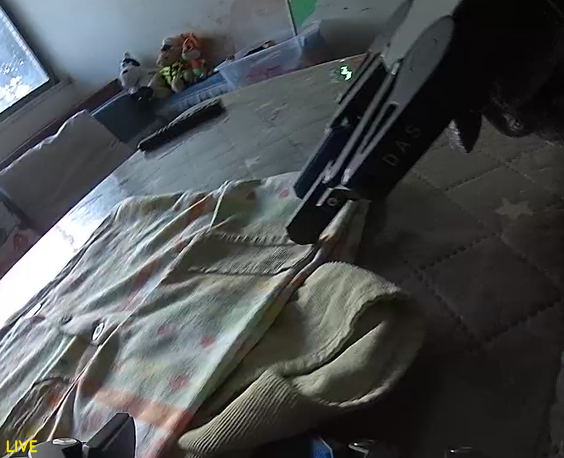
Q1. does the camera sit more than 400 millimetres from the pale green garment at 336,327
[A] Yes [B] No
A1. [B] No

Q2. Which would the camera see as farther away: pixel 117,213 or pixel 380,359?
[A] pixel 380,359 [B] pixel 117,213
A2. [B] pixel 117,213

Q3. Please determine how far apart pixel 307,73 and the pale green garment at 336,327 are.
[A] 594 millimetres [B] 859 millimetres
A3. [A] 594 millimetres

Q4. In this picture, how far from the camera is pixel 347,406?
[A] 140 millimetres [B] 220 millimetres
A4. [A] 140 millimetres

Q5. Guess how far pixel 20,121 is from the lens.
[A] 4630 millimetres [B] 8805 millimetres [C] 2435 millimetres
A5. [C] 2435 millimetres

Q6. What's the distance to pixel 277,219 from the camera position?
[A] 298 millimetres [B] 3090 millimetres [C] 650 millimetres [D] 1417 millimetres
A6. [A] 298 millimetres

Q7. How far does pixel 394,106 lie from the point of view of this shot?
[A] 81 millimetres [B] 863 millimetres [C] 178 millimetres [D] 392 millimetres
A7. [C] 178 millimetres

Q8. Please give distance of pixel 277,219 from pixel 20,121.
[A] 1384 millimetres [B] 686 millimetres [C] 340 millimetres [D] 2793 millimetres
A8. [D] 2793 millimetres

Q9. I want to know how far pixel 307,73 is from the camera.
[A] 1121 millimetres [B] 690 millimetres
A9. [B] 690 millimetres

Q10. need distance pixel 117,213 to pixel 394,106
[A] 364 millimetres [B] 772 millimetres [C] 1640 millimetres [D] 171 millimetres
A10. [A] 364 millimetres

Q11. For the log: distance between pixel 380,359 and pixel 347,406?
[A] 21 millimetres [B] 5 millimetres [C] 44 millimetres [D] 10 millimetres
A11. [A] 21 millimetres

